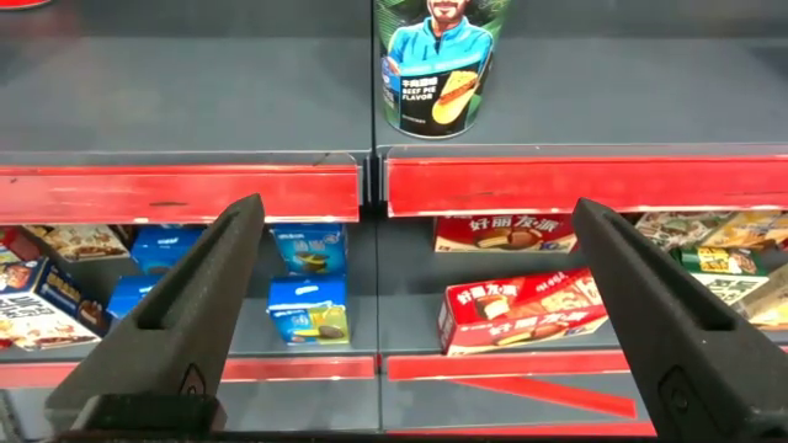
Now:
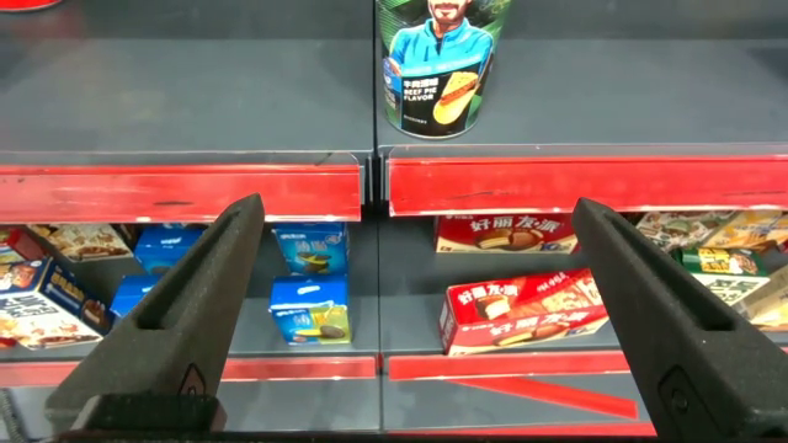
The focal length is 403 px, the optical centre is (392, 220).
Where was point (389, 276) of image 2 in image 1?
[388, 276]
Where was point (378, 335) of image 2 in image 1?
[377, 335]
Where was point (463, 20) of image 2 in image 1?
[462, 18]
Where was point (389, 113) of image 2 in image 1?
[388, 113]
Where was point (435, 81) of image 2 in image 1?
[434, 81]
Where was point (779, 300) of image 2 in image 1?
[778, 300]
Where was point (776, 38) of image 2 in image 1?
[776, 37]
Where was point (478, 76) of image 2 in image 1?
[477, 76]
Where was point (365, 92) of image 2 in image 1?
[363, 92]
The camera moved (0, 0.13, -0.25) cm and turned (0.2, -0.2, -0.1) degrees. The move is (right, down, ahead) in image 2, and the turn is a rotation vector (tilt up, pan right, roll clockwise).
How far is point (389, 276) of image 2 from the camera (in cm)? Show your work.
Match in image 1: (388, 276)
Lens distortion: small
With the camera's turn undone = (388, 276) rotated by (-0.2, 0.2, 0.1) degrees = (389, 277)
Disparity in y = 277 - 276 = 1 px, too small to triangulate
Estimated depth: about 60.3 cm
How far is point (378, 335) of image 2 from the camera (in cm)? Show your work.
Match in image 1: (377, 335)
Lens distortion: small
With the camera's turn undone = (377, 335) rotated by (-0.2, 0.2, 0.1) degrees = (378, 336)
Disparity in y = 336 - 335 = 1 px, too small to triangulate
Estimated depth: about 55.1 cm
